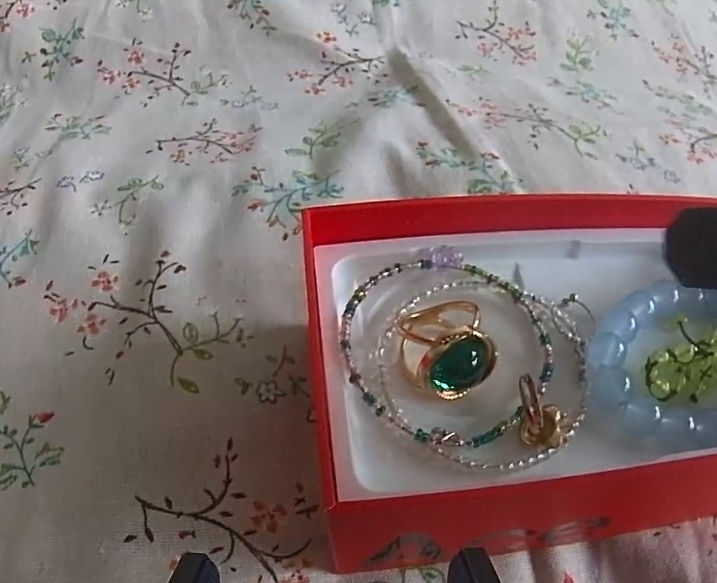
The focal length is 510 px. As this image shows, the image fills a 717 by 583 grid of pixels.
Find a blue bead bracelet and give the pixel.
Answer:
(629, 387)

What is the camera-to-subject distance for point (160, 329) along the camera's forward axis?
211 mm

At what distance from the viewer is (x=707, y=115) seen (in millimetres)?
356

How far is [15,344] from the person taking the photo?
205mm

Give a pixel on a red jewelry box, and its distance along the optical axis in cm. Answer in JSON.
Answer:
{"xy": [504, 520], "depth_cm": 13.9}

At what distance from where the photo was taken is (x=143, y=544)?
16.0cm

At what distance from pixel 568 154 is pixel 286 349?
0.558 ft

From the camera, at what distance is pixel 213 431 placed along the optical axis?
18.8 cm

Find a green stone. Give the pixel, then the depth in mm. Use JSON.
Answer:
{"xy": [450, 355], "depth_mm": 157}

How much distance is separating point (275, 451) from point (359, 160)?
0.464ft

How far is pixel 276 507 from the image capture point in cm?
17.6

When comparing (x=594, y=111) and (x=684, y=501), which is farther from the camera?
(x=594, y=111)

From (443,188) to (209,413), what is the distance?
0.137m

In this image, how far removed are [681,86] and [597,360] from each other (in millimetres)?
329

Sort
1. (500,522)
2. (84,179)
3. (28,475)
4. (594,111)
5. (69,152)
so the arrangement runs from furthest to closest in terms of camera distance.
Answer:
(594,111), (69,152), (84,179), (28,475), (500,522)

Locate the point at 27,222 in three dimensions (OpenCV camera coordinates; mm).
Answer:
(-148, -36, 249)

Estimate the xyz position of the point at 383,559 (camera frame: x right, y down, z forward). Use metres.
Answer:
(0.007, 0.072, 0.156)

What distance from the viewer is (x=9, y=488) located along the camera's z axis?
168 millimetres

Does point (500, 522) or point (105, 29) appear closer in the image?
point (500, 522)

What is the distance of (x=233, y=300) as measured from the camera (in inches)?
8.80
